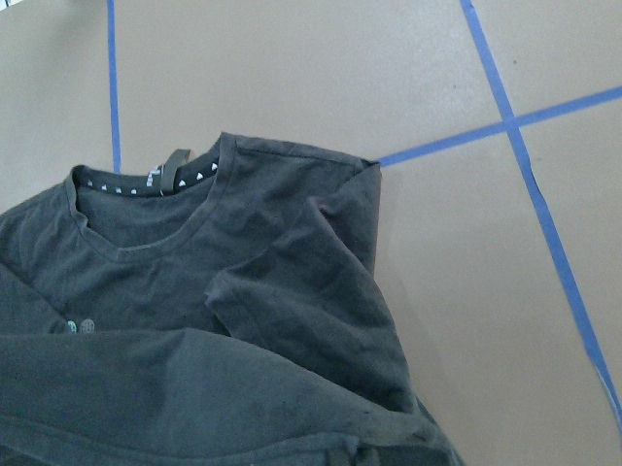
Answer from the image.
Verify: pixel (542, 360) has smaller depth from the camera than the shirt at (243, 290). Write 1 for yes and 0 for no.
1

